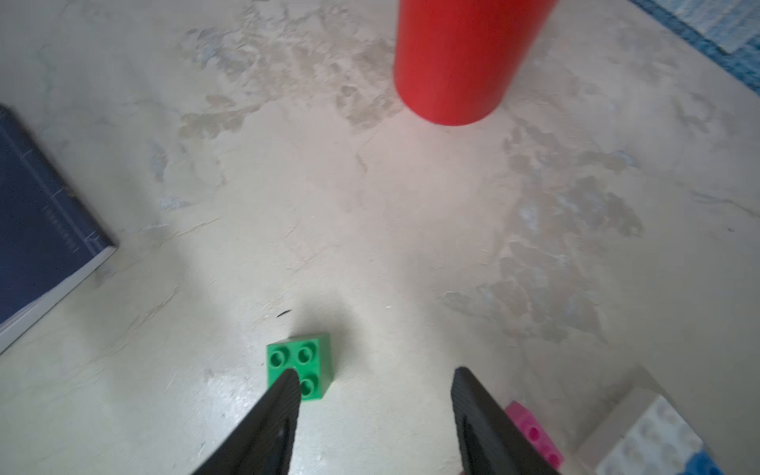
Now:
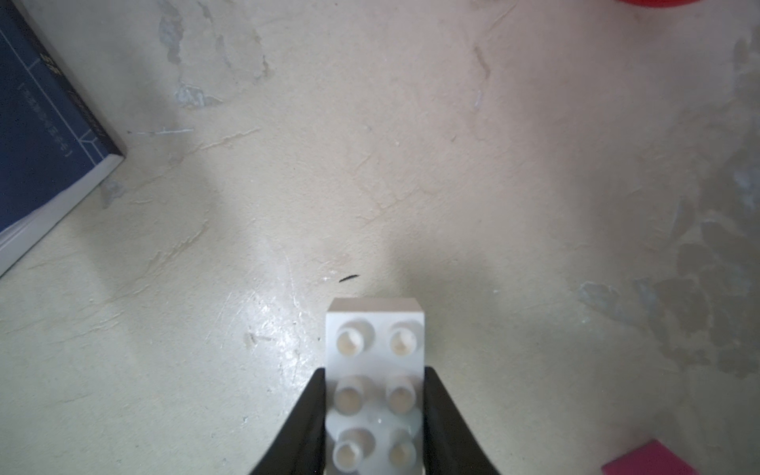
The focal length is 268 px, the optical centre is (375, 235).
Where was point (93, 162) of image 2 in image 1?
[93, 253]
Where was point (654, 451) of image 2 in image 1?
[515, 409]
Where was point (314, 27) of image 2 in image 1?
[255, 153]
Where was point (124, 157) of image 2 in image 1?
[117, 248]
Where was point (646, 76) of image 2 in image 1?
[459, 162]
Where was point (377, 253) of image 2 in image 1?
[303, 292]
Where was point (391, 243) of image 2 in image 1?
[313, 283]
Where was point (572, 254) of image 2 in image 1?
[434, 274]
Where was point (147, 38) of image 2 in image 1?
[141, 169]
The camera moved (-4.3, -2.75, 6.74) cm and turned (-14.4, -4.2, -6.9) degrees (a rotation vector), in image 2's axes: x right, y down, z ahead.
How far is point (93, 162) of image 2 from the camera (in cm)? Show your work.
Same point in image 1: (93, 253)
Lens distortion: small
With the camera's turn undone = (93, 253) rotated by (14.4, 4.2, 6.9) degrees = (128, 154)
Parallax in x = 128 - 93 = 35 px
Pixels from centre = 128 - 375 = -247 px
Depth = (focal length * move right - pixels from centre * move ahead) / parallax = (268 * (-4.3) - (-247) * 6.74) / 35 = (-1152.4 - (-1664.78)) / 35 = 512.38 / 35 = 14.6 cm
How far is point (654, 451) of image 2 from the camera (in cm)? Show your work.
Same point in image 1: (515, 409)
Lens distortion: small, but non-square pixels can throw off triangulation
Depth by eye ~ 13.5 cm
